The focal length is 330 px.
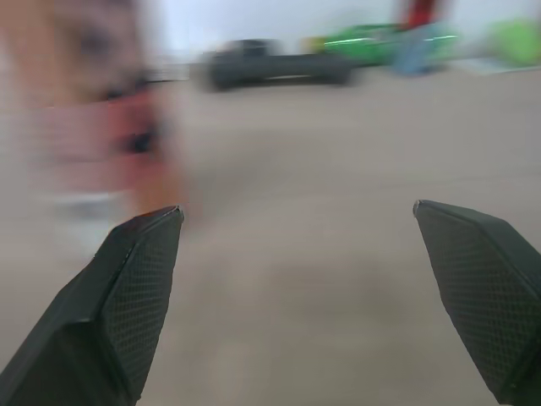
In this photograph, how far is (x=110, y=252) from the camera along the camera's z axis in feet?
0.218

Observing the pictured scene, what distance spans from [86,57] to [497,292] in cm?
16.3

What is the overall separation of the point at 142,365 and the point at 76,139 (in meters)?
0.122

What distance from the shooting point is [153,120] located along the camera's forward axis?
0.578 feet

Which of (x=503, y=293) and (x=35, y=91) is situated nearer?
(x=503, y=293)

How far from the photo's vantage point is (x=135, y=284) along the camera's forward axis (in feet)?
0.221

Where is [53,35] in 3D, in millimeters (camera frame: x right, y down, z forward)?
(-86, -66, 130)

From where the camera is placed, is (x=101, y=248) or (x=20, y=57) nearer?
(x=101, y=248)

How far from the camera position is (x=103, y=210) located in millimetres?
175

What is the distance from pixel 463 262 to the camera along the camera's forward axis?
77 mm

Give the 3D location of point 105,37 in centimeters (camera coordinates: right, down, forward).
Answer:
(-7.1, -7.1, 14.1)

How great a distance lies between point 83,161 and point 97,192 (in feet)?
0.057

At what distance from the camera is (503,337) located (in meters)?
0.064

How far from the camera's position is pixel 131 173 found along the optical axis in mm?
172

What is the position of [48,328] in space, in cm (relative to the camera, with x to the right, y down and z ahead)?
(-3.7, 2.1, 5.4)

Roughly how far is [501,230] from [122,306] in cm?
7.9

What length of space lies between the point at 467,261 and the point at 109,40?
157 millimetres

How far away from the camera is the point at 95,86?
0.145 metres

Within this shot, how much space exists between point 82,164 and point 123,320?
0.123 meters

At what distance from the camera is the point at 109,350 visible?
0.059 metres
